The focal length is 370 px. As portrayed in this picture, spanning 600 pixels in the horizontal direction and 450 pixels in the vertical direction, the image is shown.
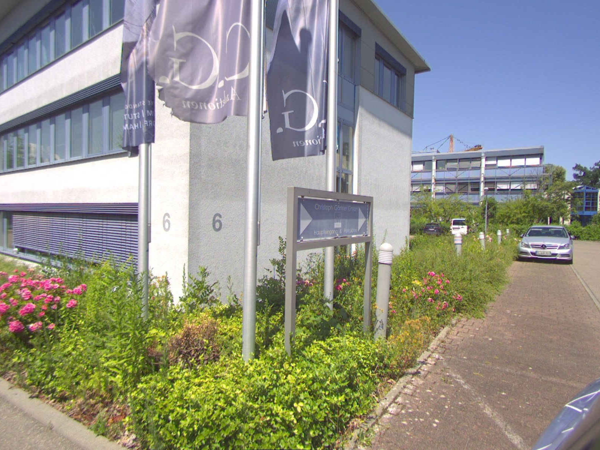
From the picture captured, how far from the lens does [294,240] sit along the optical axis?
2.88 metres

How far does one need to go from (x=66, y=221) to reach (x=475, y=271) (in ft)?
37.7

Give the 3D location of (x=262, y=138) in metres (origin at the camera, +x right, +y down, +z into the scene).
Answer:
(-0.32, -0.70, 3.12)

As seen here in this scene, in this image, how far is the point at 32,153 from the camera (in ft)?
45.2

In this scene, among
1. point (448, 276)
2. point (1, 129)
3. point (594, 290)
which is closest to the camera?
point (448, 276)

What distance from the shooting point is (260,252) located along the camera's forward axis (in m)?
3.16

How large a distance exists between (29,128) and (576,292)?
694 inches

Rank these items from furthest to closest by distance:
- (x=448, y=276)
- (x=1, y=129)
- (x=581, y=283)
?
(x=1, y=129) > (x=581, y=283) > (x=448, y=276)

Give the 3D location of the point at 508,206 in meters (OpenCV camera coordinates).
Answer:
(20.95, -1.86, 38.88)

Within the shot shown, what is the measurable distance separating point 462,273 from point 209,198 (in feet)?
17.4

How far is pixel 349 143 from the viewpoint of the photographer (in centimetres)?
1395

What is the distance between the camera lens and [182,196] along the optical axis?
7.74m

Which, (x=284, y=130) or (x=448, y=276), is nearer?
(x=284, y=130)

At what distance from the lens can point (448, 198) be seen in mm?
42955

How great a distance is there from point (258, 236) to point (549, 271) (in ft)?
38.3

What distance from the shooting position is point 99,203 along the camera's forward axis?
995cm

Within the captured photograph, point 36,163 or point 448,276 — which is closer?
point 448,276

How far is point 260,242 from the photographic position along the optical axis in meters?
3.16

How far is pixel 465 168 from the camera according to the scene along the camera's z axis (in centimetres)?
5026

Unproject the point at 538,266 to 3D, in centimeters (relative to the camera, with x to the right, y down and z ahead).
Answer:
(799, 133, 1303)

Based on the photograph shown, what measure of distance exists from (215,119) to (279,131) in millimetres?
1275

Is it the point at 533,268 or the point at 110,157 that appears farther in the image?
the point at 533,268

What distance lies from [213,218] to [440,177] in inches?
1924
